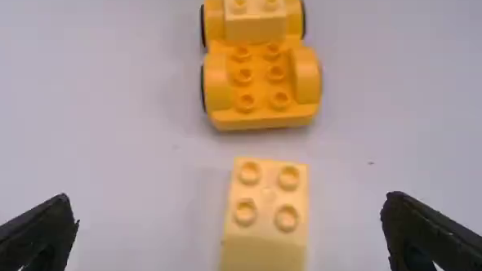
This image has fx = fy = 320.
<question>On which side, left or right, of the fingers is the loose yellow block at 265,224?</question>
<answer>Right</answer>
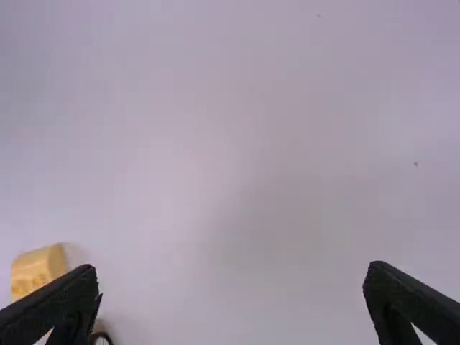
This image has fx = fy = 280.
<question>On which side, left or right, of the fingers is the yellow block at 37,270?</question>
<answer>Left</answer>
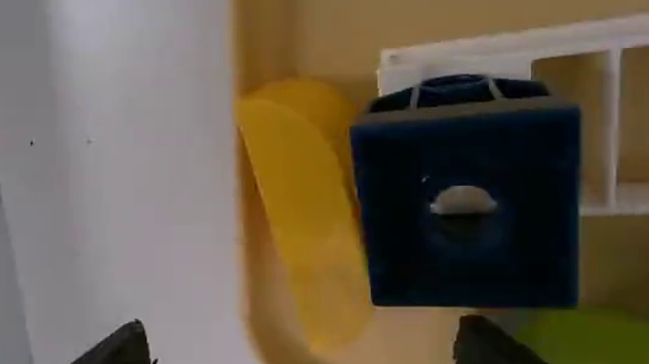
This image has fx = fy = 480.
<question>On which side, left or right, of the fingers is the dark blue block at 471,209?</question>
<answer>Right</answer>
